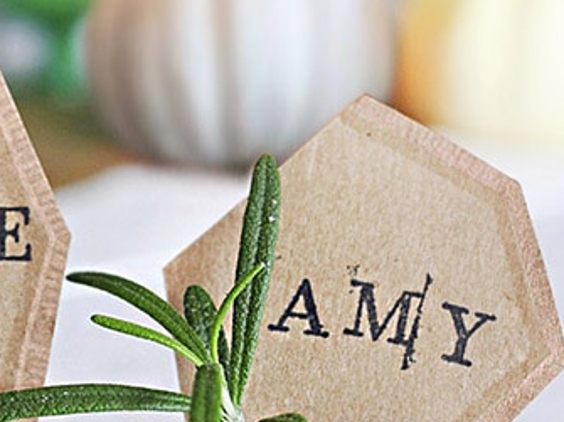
Based on this photo, what's the distance between the green rosemary leaf at (63, 402) and the white pumpkin at (233, 46)?
Answer:
About 0.298 meters.
What's nearer the camera in this picture, the white pumpkin at (233, 46) or the green rosemary leaf at (63, 402)?
Answer:
The green rosemary leaf.
